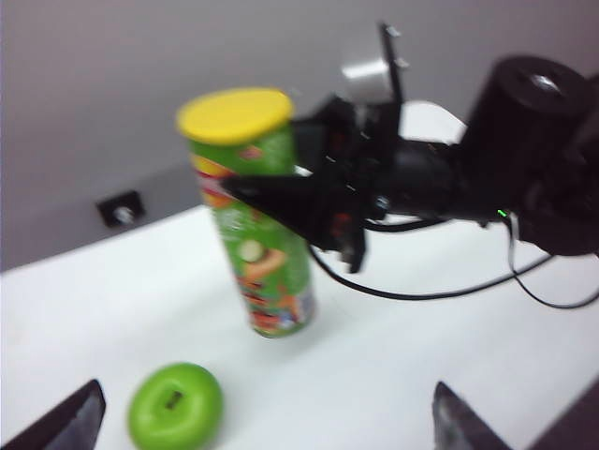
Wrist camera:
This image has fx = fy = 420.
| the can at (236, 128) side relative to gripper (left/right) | left |
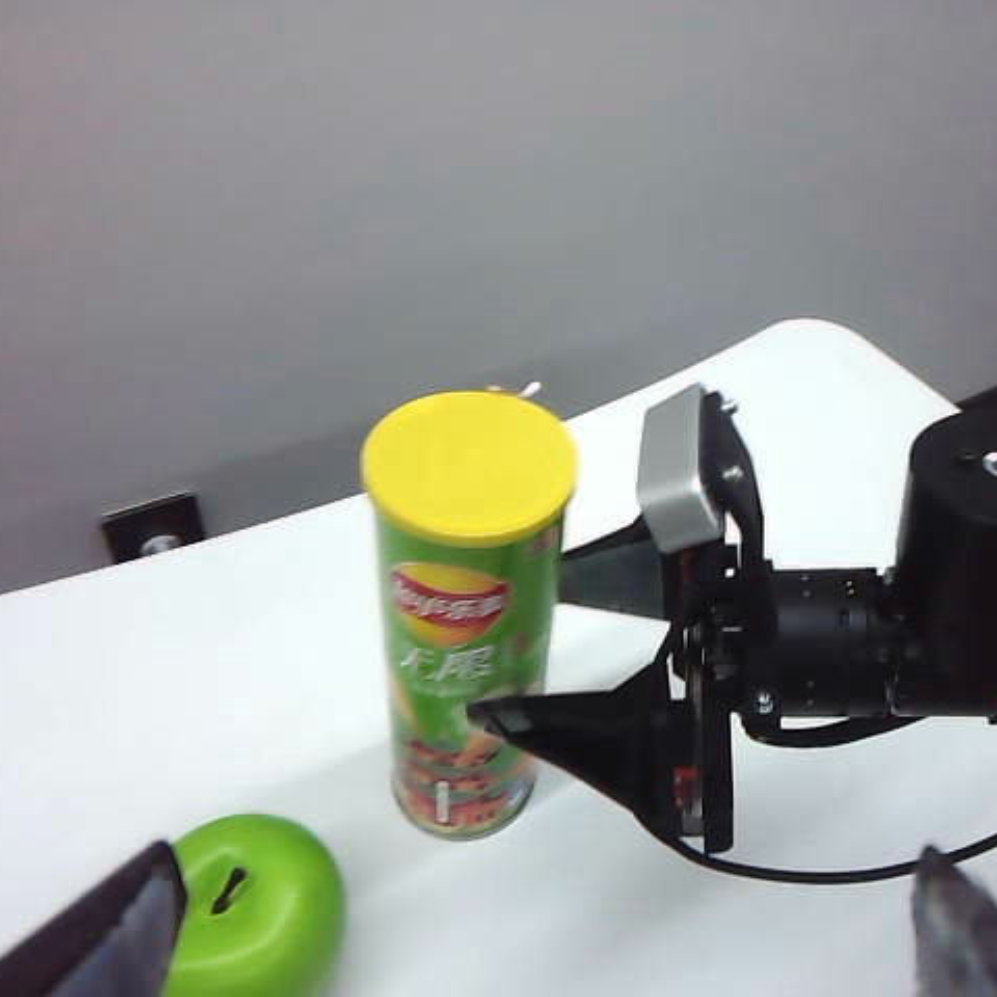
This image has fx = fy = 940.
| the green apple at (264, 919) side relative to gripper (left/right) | left |
